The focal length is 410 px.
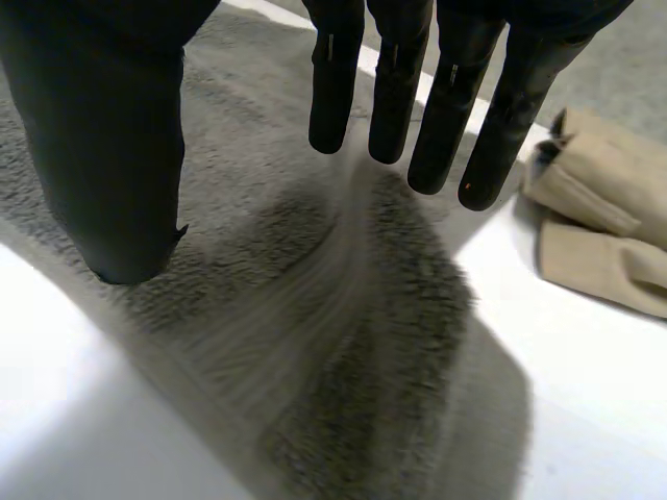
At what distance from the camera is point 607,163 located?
22.6cm

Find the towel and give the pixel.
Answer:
(344,314)

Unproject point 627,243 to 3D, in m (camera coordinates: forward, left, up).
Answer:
(0.223, -0.163, 0.002)

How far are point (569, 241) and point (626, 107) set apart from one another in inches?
17.80

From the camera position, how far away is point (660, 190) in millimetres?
216

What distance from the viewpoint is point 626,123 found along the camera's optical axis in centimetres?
56.1

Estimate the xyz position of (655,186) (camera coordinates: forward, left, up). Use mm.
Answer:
(217, -174, 32)

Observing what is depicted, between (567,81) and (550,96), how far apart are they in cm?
2.6

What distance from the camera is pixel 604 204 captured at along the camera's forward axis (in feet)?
0.738

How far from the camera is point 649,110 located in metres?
0.546

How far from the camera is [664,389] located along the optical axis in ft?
0.601

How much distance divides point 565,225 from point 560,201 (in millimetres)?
18

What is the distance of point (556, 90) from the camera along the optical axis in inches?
22.43

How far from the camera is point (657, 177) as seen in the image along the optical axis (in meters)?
0.220
